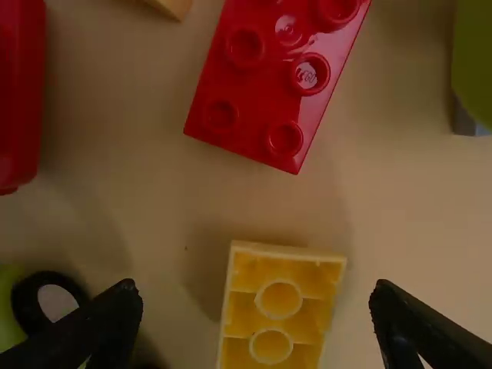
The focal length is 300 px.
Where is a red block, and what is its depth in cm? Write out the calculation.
Position in the image: (277, 72)
Edge pixels: (211, 43), (334, 88)
Span in the image = sqrt((334 - 211)^2 + (88 - 43)^2) = 131 px
Physical span ≈ 3.2 cm
Depth = focal length * physical span / span in the image = 300 * 3.2 / 131 = 7.3 cm
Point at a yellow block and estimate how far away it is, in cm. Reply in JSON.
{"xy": [277, 308], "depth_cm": 8.9}
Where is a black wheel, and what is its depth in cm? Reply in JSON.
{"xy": [55, 300], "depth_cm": 9.2}
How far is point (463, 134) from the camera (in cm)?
9.8
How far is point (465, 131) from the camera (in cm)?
9.7
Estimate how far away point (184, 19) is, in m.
0.087
